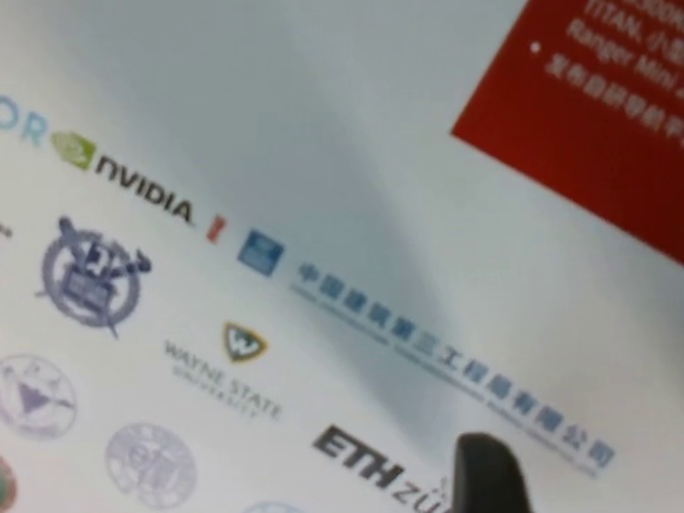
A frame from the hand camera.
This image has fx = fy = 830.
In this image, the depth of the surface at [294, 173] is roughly 5.0in.
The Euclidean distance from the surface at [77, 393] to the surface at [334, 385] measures 1.9in.
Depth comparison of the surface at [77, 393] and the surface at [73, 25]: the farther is the surface at [77, 393].
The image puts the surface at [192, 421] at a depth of 5.7in.
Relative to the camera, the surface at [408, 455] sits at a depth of 5.4in.
